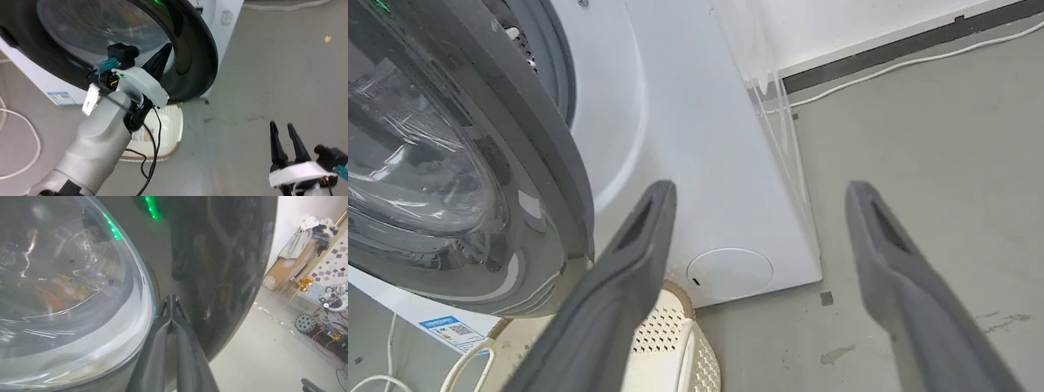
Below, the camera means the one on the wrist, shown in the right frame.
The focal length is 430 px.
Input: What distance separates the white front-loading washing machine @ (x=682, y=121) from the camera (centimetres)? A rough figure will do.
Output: 41 centimetres
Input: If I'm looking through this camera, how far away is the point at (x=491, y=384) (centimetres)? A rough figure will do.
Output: 57 centimetres
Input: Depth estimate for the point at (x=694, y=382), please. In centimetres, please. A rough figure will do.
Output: 45 centimetres
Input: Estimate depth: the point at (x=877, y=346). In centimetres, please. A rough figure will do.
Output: 52 centimetres
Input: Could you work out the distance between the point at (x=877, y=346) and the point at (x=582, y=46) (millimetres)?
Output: 475 millimetres
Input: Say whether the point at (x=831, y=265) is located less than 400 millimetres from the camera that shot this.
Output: nope
